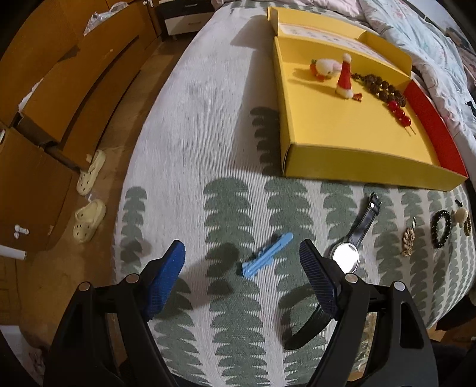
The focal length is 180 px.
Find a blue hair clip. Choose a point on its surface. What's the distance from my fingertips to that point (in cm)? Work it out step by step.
Where the fingertips would meet: at (238, 242), depth ≈ 13.1 cm
Blue hair clip: at (266, 260), depth ≈ 15.6 cm
Ahead = object depth - fingertip depth = 15.6 - 13.1 = 2.5 cm
Right of the fingertips ≈ 2.5 cm
Down from the fingertips ≈ 2.4 cm
Distance = √(ahead² + right² + down²) = √(2.5² + 2.5² + 2.4²) = 4.3 cm
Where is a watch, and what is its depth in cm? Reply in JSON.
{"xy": [354, 238], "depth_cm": 17.0}
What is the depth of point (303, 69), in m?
0.260
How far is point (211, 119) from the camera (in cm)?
21.8
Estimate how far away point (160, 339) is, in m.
0.128
